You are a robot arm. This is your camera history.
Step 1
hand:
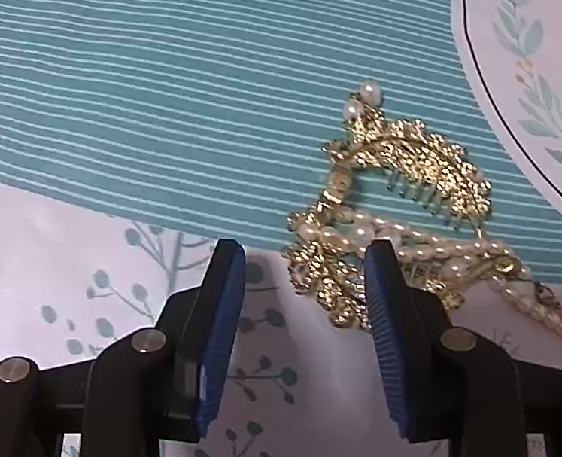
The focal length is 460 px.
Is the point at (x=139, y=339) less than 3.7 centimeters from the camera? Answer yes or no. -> no
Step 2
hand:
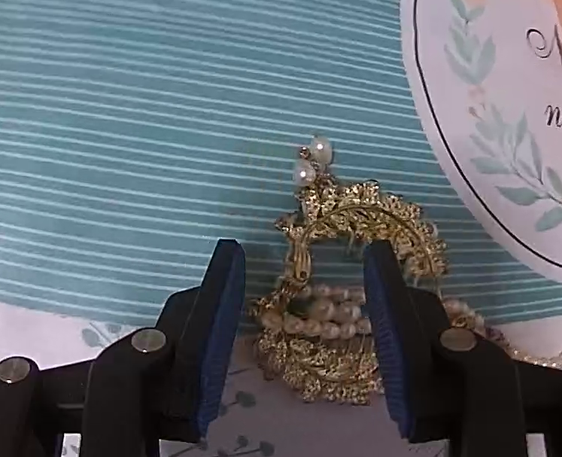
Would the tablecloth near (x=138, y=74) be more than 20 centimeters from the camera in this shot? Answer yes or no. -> no
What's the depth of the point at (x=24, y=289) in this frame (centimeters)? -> 12.5
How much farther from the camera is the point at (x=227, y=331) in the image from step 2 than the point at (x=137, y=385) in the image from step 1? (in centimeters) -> 2.0
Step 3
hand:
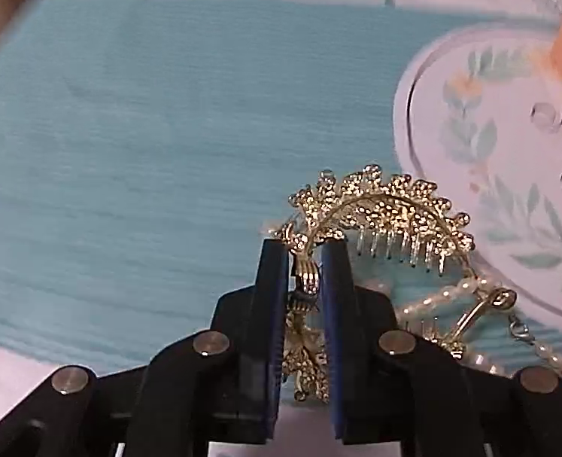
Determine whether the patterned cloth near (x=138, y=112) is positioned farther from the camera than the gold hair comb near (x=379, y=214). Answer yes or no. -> yes
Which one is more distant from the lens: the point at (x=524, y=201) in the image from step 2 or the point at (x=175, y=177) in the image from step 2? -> point at (x=524, y=201) in the image from step 2
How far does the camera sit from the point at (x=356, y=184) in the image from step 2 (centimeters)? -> 14.8
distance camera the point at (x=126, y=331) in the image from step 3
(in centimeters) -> 14.7
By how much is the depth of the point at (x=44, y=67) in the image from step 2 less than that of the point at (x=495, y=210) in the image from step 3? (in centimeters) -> 3.7
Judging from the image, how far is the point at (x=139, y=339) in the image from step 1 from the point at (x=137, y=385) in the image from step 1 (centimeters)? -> 1.3
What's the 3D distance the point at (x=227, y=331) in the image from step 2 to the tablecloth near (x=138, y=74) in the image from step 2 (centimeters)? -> 9.3
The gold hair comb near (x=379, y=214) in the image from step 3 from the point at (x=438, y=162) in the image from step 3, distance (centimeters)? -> 6.3
